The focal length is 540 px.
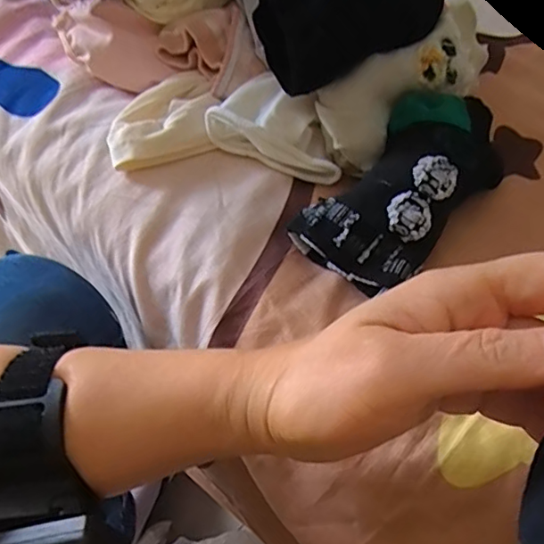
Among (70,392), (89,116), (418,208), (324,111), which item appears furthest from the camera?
(89,116)

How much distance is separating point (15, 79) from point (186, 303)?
21.2 centimetres

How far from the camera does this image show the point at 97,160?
0.337 metres

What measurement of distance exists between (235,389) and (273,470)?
10.7 cm

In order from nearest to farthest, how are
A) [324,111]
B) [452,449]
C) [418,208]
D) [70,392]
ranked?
[70,392]
[452,449]
[418,208]
[324,111]

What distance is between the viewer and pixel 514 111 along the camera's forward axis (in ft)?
1.177

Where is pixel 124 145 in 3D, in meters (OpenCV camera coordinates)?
(-0.088, -0.075, 0.324)

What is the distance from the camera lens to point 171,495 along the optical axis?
0.651m

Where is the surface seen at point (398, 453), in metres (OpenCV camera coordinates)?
(0.060, 0.086, 0.256)

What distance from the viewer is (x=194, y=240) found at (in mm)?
310

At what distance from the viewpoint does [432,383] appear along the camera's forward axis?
0.541 ft

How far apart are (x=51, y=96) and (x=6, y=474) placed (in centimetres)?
25.5

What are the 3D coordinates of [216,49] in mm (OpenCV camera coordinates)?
(-36, -144, 349)

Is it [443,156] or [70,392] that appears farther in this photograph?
[443,156]

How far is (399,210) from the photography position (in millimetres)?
281

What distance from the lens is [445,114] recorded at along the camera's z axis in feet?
0.958

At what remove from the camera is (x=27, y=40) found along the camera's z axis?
395mm

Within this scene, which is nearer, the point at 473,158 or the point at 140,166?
the point at 473,158

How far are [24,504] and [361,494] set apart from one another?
0.487ft

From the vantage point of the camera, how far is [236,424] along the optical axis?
0.205 m

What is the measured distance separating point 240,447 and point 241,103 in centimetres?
20.2

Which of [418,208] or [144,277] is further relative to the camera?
[144,277]

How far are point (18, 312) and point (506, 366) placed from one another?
0.789 feet
